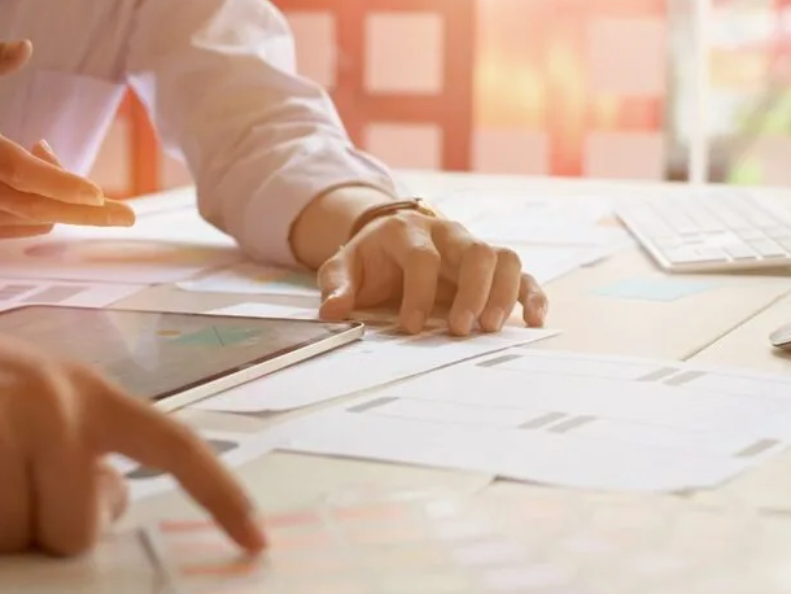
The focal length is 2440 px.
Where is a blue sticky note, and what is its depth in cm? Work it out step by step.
Pixel: (654, 289)
Endpoints: (593, 291), (716, 287)
Size in pixels = sqrt((716 - 593)^2 + (291 - 287)^2) = 123 px
Physical size ≈ 6.6 cm
Distance from the camera = focal length * physical size / size in pixels = 2440 * 6.6 / 123 = 130.9 cm
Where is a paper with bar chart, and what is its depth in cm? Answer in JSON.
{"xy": [8, 293], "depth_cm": 128.0}
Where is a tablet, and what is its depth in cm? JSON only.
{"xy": [174, 348], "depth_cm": 113.5}
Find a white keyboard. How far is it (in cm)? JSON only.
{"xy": [721, 232], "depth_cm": 145.7}
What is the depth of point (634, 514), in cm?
91.5
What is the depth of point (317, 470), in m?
0.968
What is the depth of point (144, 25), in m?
1.563
